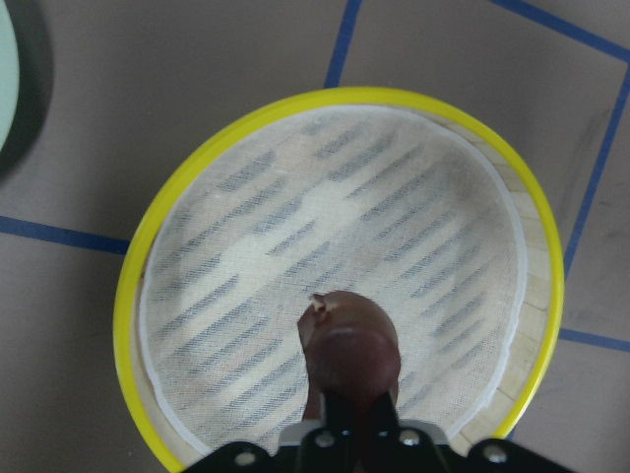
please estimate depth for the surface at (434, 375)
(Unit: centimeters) 27.1 centimeters
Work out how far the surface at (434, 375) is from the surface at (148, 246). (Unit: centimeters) 18.0 centimeters
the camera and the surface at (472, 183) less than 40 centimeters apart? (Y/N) Y
